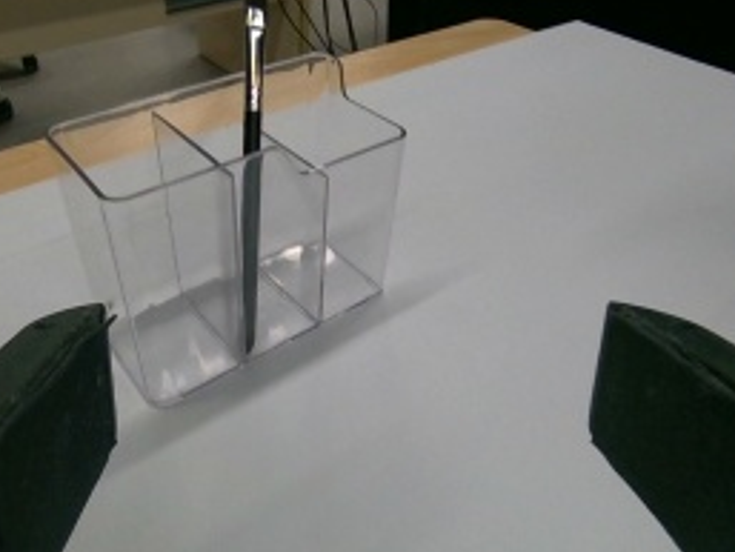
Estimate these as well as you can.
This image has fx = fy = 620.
The spot at pixel (667, 15) sits 1.186 m from the camera.
A string stretched from the spot at pixel (364, 387) to the spot at pixel (398, 327) would measure 0.041 m.
The spot at pixel (579, 204) has a depth from the camera of 0.388 m.
From the lens, the spot at pixel (364, 387) is about 0.262 m away.
The spot at pixel (38, 78) sits 1.897 m from the camera.
For the spot at pixel (484, 484) versus the spot at pixel (398, 327), closer to the camera is the spot at pixel (484, 484).
